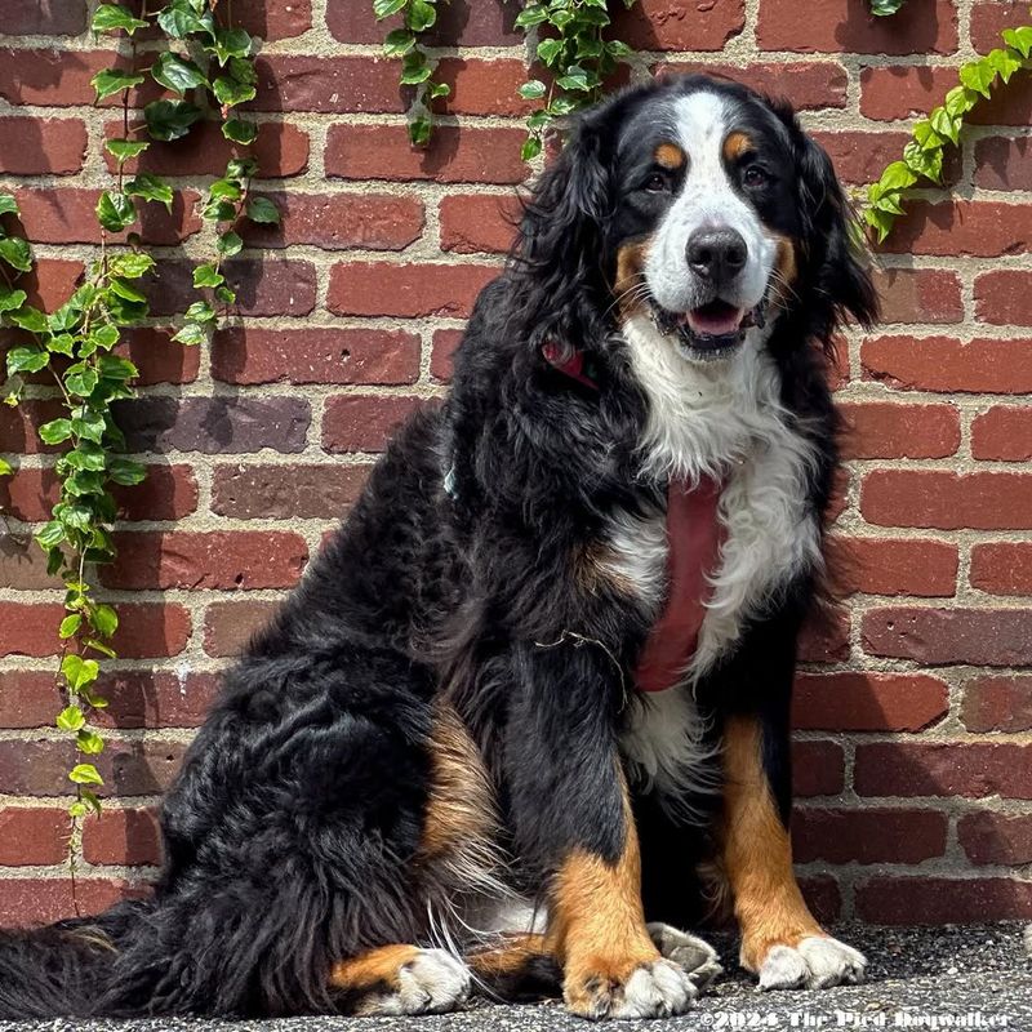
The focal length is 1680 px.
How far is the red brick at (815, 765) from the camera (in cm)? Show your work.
Endpoints: (815, 740), (815, 797)
Real span: about 13.2 cm
Span in pixels = 797 - 740 = 57 px
Depth = focal length * real span / span in pixels = 1680 * 13.2 / 57 = 389.1 cm
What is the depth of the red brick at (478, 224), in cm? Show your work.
Endpoints: (439, 219), (518, 219)
Real span: about 17.9 cm
Span in pixels = 518 - 439 = 79 px
Depth = focal length * real span / span in pixels = 1680 * 17.9 / 79 = 380.7 cm
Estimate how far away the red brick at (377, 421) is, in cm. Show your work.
Endpoints: (326, 405), (421, 405)
Real span: about 21.7 cm
Span in pixels = 421 - 326 = 95 px
Depth = focal length * real span / span in pixels = 1680 * 21.7 / 95 = 383.7 cm
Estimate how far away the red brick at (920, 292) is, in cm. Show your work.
Endpoints: (880, 296), (961, 296)
Real span: about 18.5 cm
Span in pixels = 961 - 880 = 81 px
Depth = focal length * real span / span in pixels = 1680 * 18.5 / 81 = 383.7 cm
